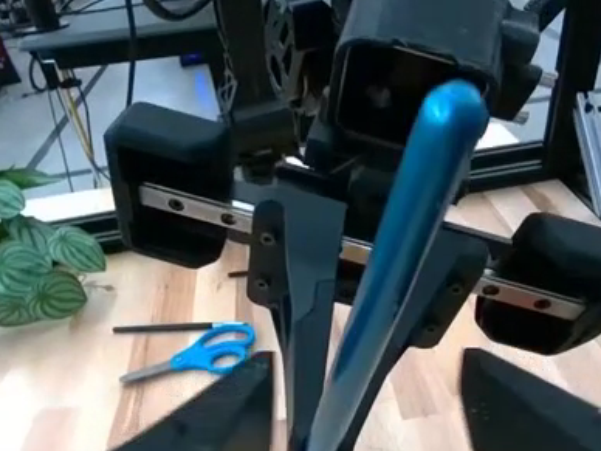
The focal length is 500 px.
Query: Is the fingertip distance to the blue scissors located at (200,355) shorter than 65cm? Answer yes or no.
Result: Yes.
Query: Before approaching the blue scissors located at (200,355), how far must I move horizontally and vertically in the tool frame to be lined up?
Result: 12.2cm left, 16.1cm down.
